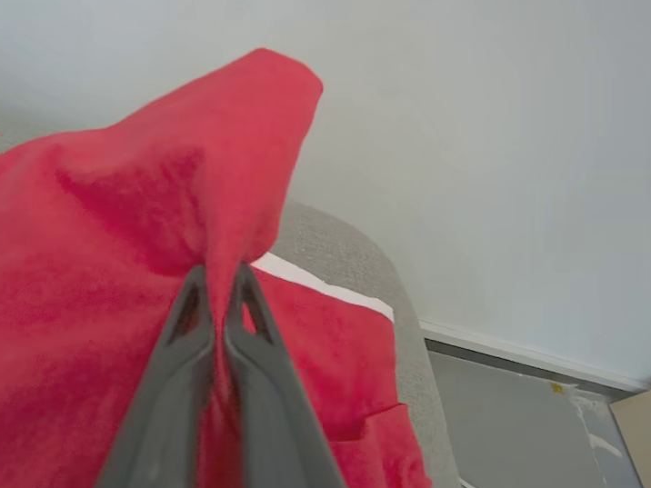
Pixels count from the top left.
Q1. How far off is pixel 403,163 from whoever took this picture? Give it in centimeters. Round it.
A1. 47

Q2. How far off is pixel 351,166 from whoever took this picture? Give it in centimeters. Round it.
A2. 46

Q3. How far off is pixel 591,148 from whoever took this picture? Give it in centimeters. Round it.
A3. 47

